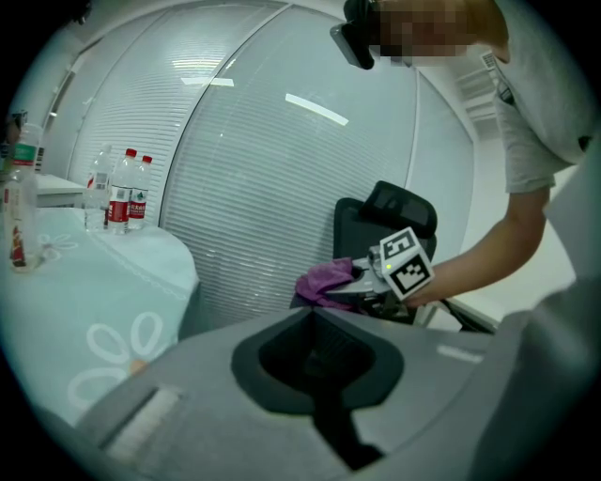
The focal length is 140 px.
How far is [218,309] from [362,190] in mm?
906

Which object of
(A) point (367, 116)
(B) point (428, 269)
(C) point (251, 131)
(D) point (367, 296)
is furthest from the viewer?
(A) point (367, 116)

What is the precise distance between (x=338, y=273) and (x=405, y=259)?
11.8 centimetres

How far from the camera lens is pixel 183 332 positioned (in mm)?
133

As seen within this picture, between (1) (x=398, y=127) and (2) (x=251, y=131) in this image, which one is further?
(1) (x=398, y=127)

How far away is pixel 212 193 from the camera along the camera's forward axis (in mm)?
499

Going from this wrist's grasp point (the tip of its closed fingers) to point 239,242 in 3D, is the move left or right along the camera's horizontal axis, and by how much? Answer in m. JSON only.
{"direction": "left", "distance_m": 0.271}

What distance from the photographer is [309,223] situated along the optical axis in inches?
23.81

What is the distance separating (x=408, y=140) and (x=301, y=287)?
39.04 inches

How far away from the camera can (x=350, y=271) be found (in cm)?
27.0

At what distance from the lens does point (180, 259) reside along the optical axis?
0.266 metres

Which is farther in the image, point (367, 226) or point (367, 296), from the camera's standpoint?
point (367, 226)

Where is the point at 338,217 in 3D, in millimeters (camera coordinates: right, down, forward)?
(147, -86, 577)

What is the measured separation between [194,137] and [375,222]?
0.850m

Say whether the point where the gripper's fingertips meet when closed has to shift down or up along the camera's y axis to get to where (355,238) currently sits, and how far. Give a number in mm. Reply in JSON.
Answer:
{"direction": "up", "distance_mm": 53}

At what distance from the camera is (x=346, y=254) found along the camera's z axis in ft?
1.821

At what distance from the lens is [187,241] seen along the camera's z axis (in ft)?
1.659

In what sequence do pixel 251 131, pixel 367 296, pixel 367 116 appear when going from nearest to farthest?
pixel 367 296
pixel 251 131
pixel 367 116

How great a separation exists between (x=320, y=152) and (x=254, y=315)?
0.819 meters

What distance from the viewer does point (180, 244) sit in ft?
1.100

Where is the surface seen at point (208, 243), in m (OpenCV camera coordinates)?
(-0.396, 0.024, 0.531)

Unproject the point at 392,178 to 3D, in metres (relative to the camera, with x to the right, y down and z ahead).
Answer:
(0.479, -0.321, 0.651)

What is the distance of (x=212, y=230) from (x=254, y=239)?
6.99 inches

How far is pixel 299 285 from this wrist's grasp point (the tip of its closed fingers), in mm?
165

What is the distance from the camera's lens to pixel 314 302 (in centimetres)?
24.8

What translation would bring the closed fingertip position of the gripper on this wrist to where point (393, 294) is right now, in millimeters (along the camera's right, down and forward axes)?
(134, 35, 81)
